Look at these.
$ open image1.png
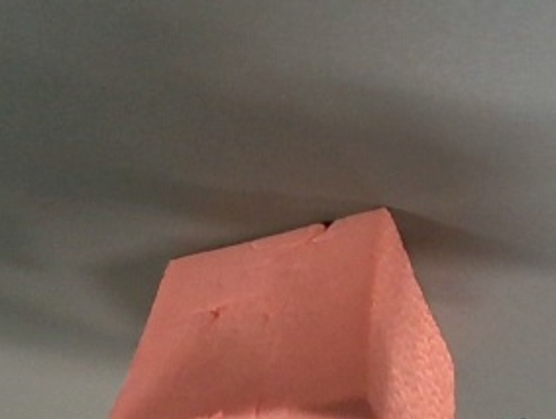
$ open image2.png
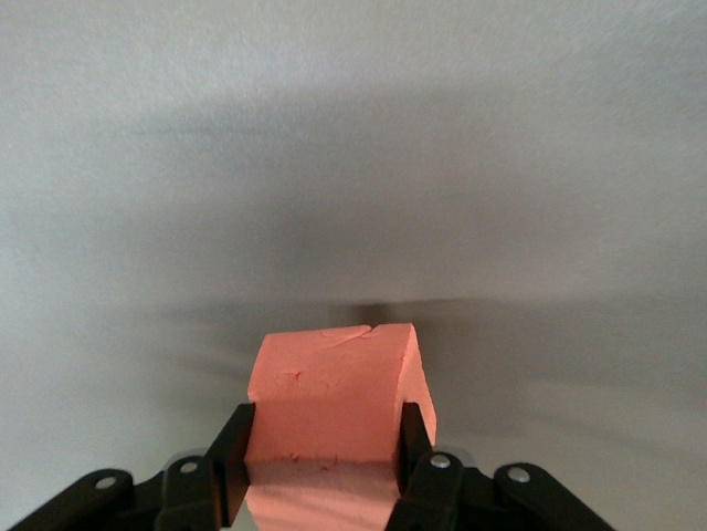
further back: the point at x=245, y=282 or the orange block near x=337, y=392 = The point at x=245, y=282.
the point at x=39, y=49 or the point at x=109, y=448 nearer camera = The point at x=39, y=49.
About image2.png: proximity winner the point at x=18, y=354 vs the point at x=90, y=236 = The point at x=90, y=236.
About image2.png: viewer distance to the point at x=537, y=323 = 7.3 in.
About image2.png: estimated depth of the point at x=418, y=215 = 7.1 in.
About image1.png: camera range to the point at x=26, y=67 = 7.1 in.
